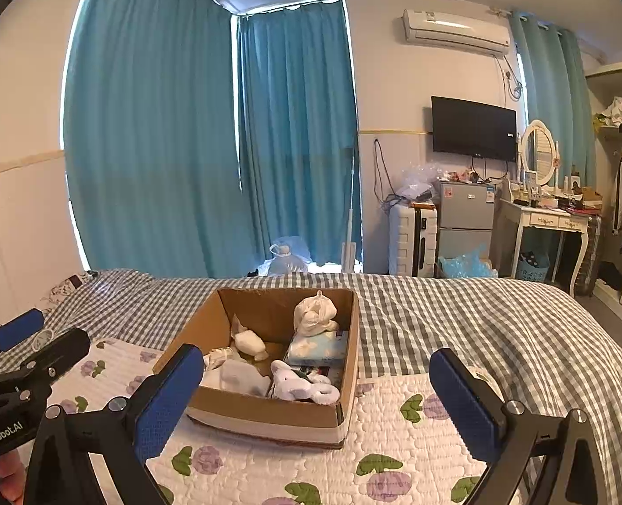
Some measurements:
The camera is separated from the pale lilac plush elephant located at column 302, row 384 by 0.216 m.
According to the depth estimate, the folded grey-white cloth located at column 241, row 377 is 0.299 m from the camera.
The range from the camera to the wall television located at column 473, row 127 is 1.592 m.
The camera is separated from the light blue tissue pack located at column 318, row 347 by 0.317 m.
